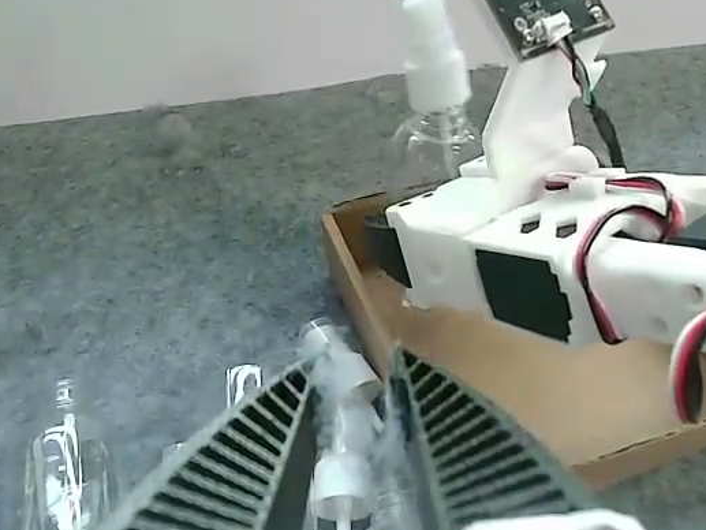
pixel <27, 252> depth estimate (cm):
34
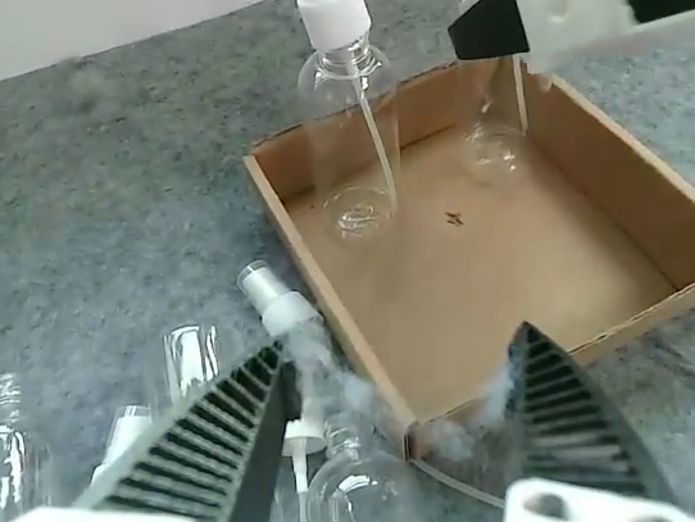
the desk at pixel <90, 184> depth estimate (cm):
33
